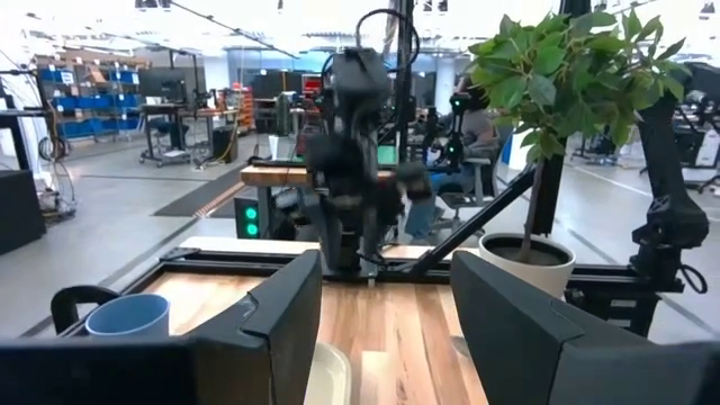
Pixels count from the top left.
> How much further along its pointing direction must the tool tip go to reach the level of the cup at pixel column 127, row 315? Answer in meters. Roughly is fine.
0.26 meters.
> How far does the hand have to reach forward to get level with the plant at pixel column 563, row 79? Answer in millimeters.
352 millimeters.
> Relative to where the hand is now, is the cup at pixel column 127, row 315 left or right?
Left.
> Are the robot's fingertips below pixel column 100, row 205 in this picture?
Yes.
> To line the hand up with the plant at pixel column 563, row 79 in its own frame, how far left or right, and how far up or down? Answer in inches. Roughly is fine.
9 inches to the right, 2 inches up.
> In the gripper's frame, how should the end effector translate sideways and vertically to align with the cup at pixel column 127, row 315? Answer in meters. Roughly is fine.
0.29 meters to the left, 0.21 meters down.
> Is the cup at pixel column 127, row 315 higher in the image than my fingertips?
No.
